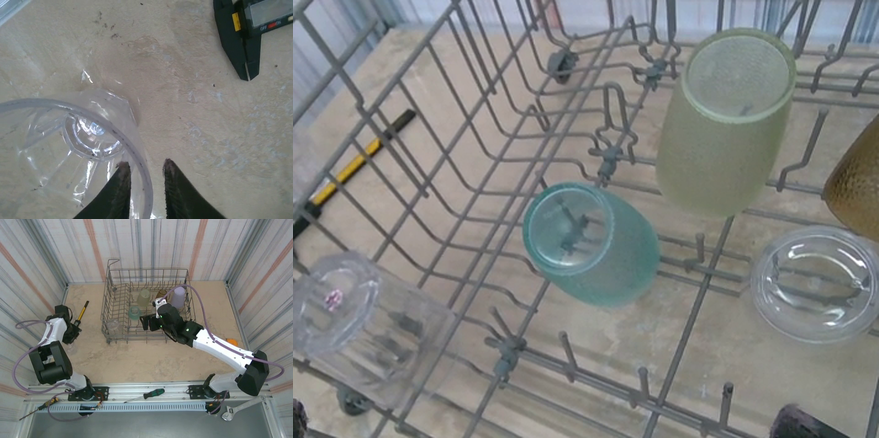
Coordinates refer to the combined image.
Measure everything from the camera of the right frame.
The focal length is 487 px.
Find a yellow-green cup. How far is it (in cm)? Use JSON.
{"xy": [725, 123], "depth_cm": 27.4}
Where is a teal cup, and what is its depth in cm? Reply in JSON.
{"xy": [590, 245], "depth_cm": 27.0}
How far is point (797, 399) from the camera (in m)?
0.311
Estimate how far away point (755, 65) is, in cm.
25.6
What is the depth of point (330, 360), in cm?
27.5
